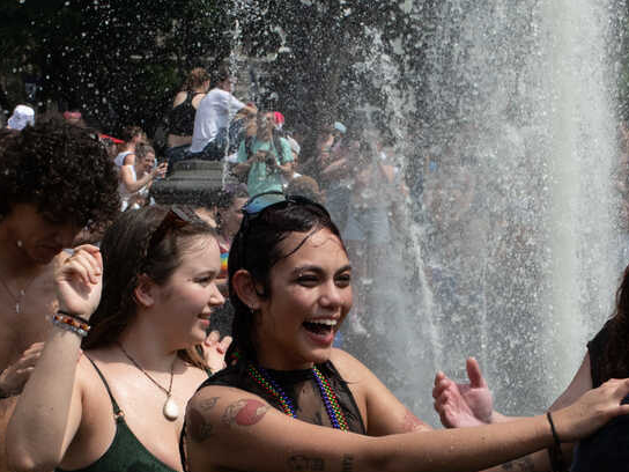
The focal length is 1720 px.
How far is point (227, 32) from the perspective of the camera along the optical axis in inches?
1560

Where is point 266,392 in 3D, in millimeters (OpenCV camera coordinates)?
(-90, 295, 3232)

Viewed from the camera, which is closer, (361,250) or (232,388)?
(232,388)

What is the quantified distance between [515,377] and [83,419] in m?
6.70

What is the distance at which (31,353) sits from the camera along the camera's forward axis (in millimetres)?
4029

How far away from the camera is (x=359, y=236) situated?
44.1ft

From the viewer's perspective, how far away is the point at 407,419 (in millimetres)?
3527

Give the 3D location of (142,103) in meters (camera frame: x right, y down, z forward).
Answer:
(-4.30, -3.31, 43.93)

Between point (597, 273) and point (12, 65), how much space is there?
4660 cm

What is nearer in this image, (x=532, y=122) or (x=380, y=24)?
(x=532, y=122)

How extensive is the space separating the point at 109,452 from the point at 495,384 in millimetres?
6561

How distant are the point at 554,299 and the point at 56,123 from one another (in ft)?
22.7

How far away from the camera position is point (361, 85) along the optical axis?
24172 mm

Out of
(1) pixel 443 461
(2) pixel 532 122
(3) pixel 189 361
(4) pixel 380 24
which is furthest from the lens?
(4) pixel 380 24

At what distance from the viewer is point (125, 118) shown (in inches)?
1770

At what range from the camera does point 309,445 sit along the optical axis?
3034 mm

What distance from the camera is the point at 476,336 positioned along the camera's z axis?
10954 mm

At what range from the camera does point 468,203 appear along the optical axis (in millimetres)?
11995

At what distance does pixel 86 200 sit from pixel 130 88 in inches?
1606

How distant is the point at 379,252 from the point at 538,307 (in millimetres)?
2467

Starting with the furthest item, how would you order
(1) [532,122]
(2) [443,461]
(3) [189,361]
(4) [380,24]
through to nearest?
(4) [380,24] → (1) [532,122] → (3) [189,361] → (2) [443,461]

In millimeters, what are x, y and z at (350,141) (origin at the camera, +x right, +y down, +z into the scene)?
(303, -772, 14235)

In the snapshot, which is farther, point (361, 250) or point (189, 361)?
point (361, 250)
